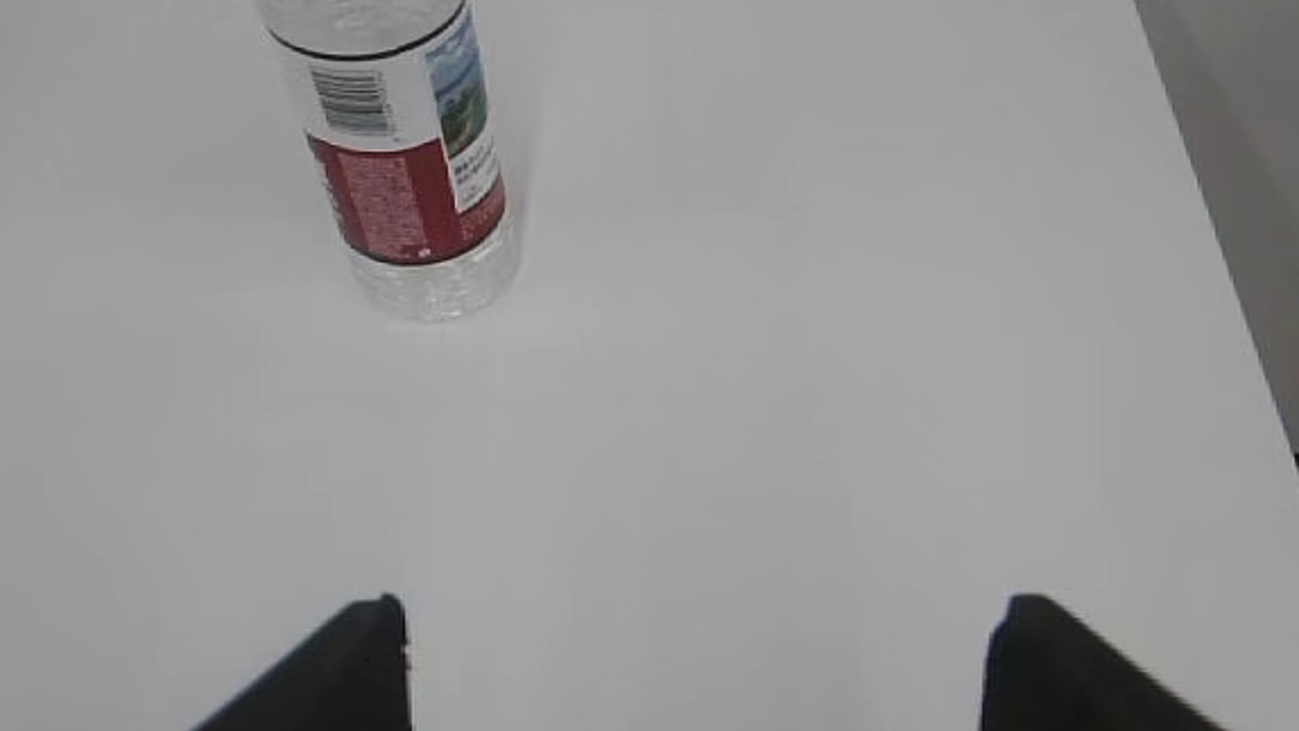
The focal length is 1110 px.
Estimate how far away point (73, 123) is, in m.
0.502
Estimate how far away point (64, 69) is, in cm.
52.3
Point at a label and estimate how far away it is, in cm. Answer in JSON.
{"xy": [401, 132], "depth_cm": 36.2}
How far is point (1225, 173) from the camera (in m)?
0.907
